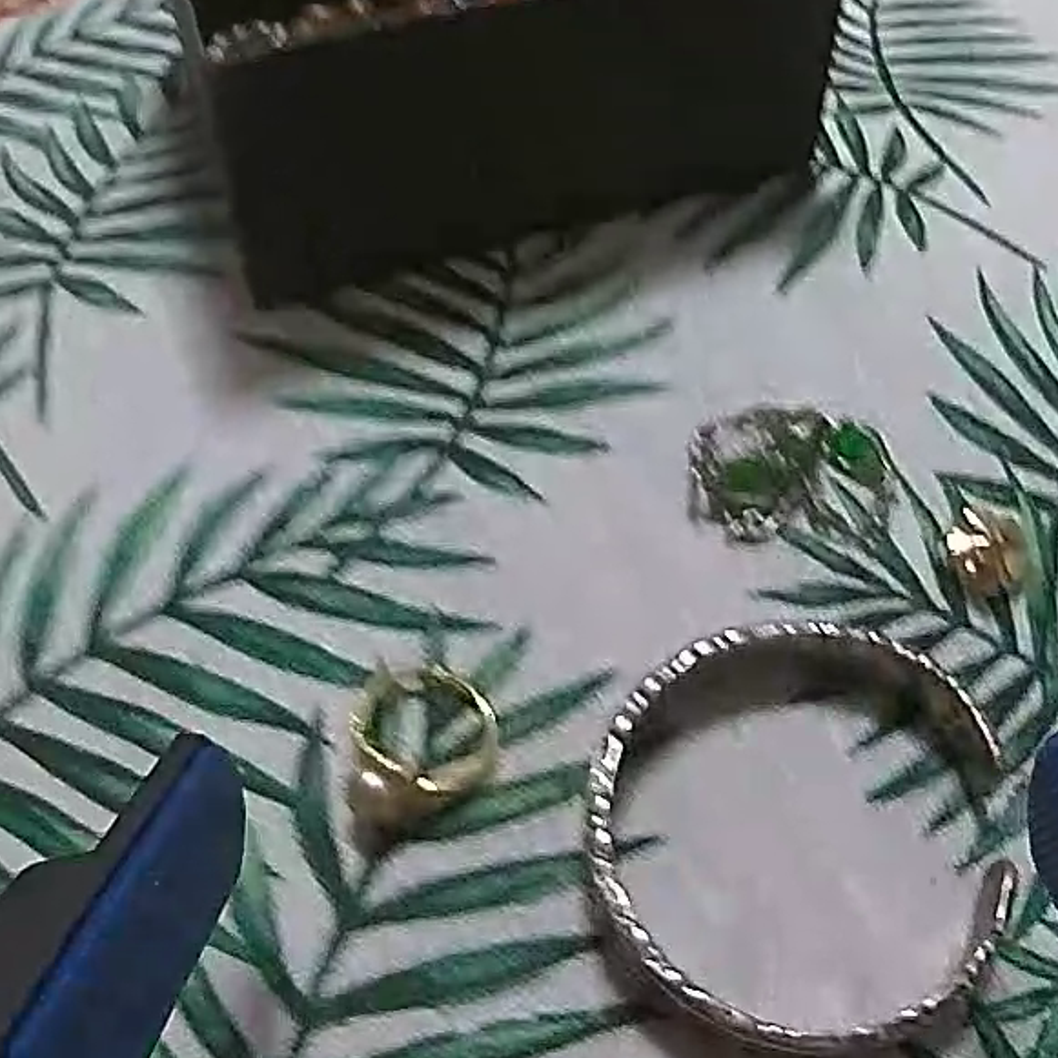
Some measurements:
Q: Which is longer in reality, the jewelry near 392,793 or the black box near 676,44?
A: black box
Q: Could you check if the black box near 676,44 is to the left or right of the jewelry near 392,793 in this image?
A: right
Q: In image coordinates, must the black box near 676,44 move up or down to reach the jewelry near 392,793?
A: down
